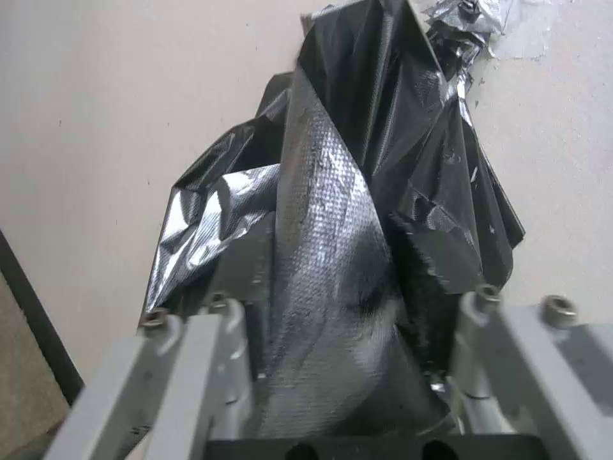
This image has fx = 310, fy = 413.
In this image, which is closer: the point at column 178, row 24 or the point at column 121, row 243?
The nearer one is the point at column 178, row 24.

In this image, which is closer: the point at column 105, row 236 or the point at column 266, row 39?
The nearer one is the point at column 266, row 39.

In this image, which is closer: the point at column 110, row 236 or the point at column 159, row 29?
The nearer one is the point at column 159, row 29.

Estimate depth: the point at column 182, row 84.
18.6 inches from the camera.

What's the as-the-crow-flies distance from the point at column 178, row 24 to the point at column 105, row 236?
About 12.6 inches apart.

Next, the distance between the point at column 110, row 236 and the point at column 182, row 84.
roughly 10.3 inches

